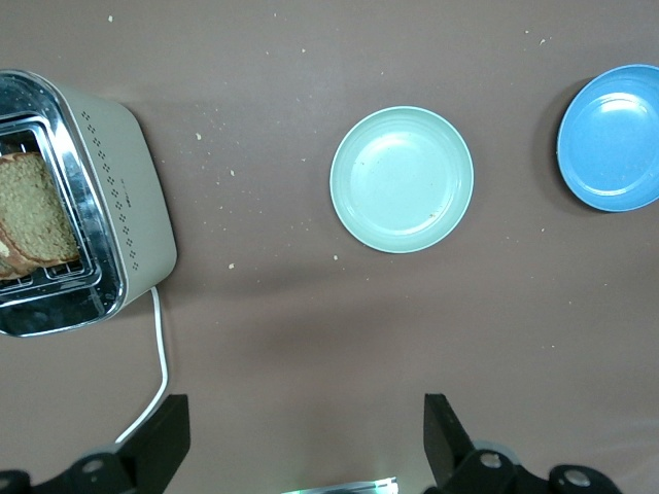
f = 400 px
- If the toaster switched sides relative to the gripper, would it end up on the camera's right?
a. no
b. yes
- b
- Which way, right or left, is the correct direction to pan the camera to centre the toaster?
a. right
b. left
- b
